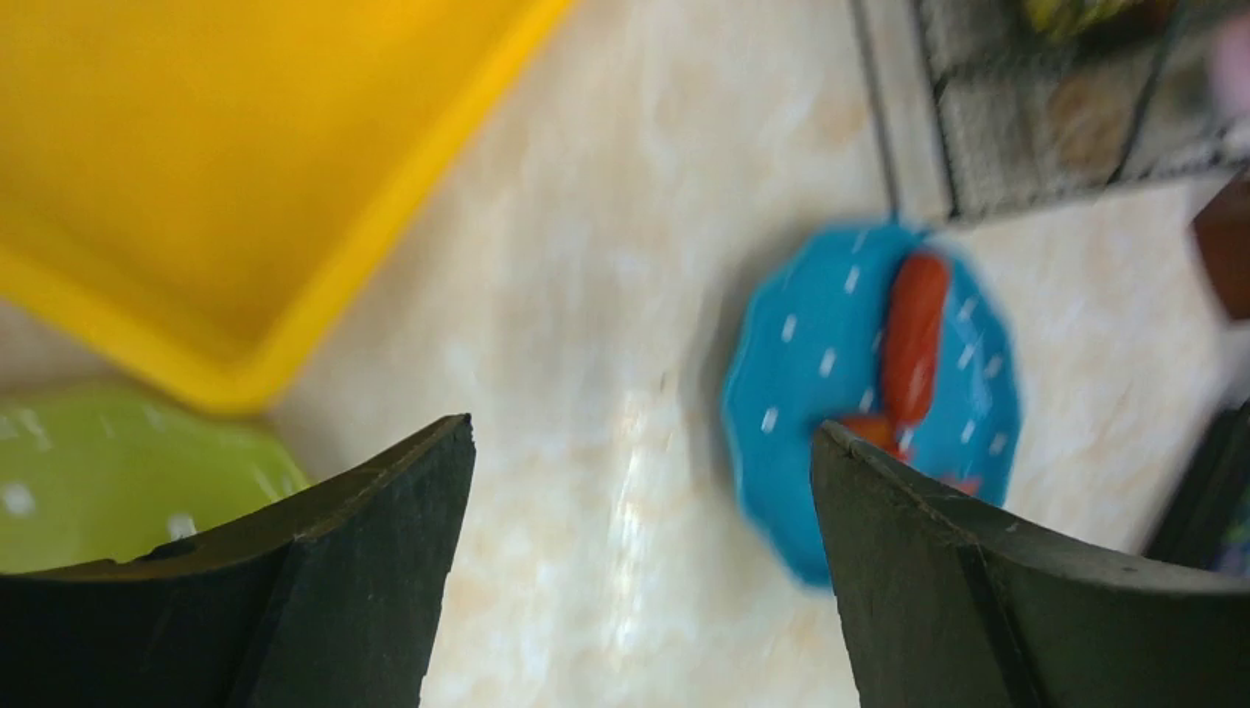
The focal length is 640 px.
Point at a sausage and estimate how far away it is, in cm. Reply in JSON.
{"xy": [922, 283], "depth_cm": 32.6}
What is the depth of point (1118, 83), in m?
0.33
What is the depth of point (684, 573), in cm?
30.7
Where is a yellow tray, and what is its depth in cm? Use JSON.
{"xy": [236, 132], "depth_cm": 23.7}
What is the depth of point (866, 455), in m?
0.12
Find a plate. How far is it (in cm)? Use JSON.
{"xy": [801, 382], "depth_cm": 32.3}
